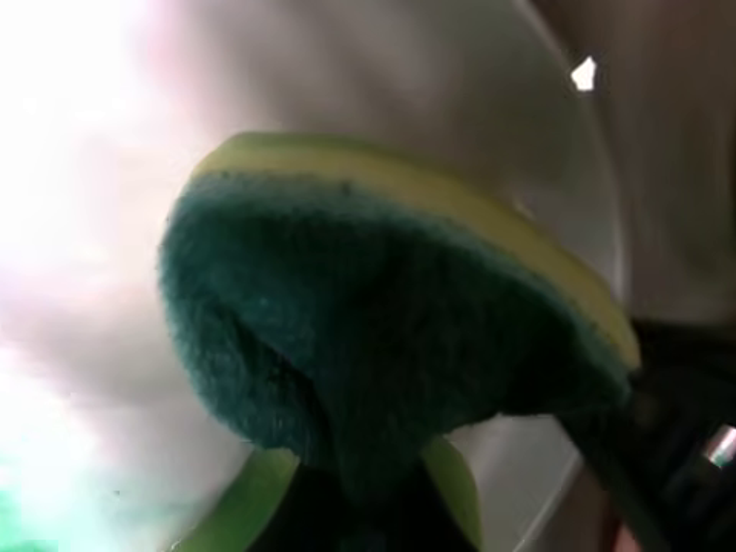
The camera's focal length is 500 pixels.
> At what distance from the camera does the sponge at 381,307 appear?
7.9 centimeters
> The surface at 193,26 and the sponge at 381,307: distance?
5.1 centimeters
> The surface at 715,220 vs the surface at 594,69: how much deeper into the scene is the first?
4.0 centimeters
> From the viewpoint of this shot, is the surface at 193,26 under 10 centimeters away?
Yes
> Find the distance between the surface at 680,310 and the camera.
16.2 centimeters
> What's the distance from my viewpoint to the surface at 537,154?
11.4 centimeters
